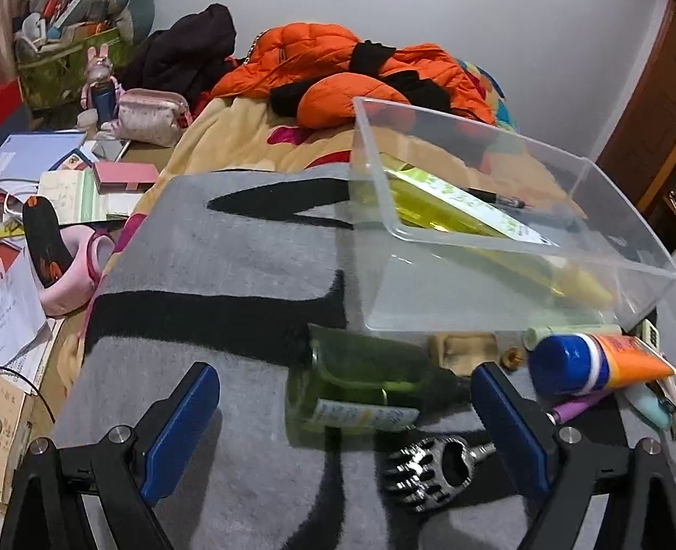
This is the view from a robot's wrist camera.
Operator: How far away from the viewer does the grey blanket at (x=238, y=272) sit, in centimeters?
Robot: It's roughly 18.7 cm from the lens.
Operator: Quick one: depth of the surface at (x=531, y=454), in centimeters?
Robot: I'd say 6.1 cm.
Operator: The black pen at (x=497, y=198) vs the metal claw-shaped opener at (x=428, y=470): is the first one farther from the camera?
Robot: yes
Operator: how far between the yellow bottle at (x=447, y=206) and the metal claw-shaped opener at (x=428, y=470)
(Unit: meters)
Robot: roughly 0.161 m
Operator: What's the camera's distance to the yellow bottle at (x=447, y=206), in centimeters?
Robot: Roughly 20.7 cm from the viewpoint.
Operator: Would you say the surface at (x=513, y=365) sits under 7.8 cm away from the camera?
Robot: no
